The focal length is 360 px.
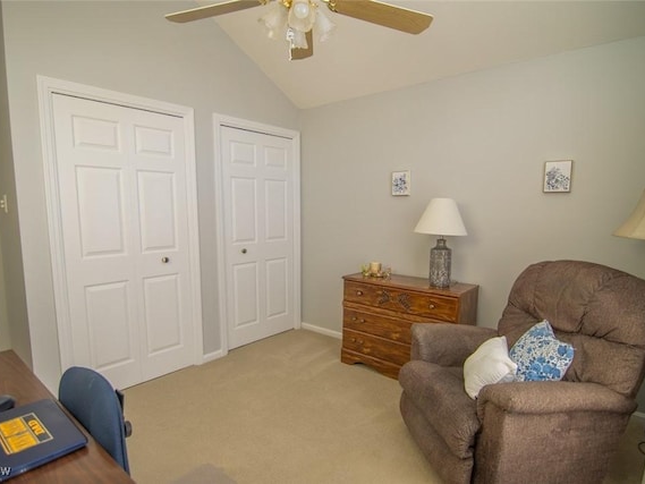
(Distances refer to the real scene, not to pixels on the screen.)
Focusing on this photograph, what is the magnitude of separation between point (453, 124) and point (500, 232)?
2.98ft

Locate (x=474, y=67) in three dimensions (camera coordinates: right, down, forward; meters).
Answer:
(1.11, -1.27, 2.65)

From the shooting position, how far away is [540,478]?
1509mm

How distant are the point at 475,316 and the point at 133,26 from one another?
3.23 metres

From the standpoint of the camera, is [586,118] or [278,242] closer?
[586,118]

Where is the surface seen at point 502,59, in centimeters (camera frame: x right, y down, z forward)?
(125, -127, 253)

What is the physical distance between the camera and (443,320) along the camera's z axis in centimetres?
252

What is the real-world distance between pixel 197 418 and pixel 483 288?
2.22 m

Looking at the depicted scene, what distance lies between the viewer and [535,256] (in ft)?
8.37

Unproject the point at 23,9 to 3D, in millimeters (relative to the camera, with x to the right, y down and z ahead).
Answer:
(-1694, -1314, 1967)

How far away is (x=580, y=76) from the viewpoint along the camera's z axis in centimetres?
232

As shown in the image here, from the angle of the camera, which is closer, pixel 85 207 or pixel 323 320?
pixel 85 207

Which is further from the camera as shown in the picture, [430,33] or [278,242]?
[278,242]

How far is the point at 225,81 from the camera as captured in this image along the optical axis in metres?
2.99

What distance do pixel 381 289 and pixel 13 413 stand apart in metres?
2.27

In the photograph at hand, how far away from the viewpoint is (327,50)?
2874mm

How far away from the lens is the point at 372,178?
3.29m

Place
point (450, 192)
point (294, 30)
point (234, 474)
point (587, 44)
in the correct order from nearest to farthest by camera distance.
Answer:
point (294, 30) → point (234, 474) → point (587, 44) → point (450, 192)

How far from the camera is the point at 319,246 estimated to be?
3.74 metres

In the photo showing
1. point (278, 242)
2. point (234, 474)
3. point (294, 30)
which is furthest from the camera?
point (278, 242)

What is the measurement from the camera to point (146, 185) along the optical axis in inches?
102

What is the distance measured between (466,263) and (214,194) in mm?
2120

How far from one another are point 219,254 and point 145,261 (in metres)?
0.62
